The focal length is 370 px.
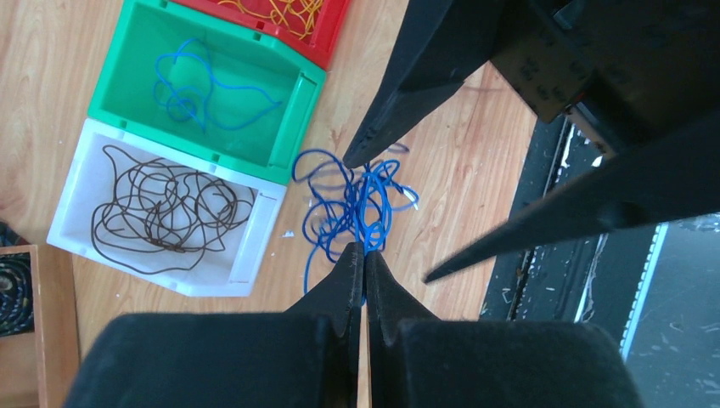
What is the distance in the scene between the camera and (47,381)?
1.177 feet

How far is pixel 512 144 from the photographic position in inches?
15.52

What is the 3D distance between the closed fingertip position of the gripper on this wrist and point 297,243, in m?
0.266

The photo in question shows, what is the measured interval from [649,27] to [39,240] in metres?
0.550

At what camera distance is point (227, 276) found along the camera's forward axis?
370mm

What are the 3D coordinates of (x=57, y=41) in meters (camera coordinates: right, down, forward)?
(-0.342, -0.184, 0.401)

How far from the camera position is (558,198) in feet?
0.335

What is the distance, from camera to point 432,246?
400 mm

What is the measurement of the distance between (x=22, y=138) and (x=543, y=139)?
579 millimetres

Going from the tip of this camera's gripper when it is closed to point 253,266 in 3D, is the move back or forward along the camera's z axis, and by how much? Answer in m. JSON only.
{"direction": "forward", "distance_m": 0.222}

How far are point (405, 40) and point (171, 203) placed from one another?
362mm

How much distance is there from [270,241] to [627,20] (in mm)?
369

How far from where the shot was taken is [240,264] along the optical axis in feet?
1.187

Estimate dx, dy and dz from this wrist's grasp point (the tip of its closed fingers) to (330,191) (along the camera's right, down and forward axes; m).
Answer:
(-0.038, -0.036, 0.252)

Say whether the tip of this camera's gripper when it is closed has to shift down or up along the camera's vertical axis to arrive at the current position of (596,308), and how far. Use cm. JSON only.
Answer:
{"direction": "down", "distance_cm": 9.0}

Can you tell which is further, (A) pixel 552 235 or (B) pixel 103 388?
(A) pixel 552 235

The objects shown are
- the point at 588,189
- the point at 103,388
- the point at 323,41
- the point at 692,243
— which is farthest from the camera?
the point at 692,243

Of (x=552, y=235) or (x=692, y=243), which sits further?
(x=692, y=243)

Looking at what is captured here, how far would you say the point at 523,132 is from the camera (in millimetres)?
393

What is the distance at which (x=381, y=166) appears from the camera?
38.0 cm

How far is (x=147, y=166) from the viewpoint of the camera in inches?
14.96

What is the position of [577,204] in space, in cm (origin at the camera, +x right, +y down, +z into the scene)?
(5.7, -0.1, 9.9)

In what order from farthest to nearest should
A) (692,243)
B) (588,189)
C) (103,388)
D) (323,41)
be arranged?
(692,243), (323,41), (588,189), (103,388)

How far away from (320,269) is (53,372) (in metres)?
0.287

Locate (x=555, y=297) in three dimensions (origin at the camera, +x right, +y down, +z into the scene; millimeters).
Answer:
(207, 98, 399)

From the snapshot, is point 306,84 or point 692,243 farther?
point 692,243

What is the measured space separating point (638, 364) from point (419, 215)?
0.289 m
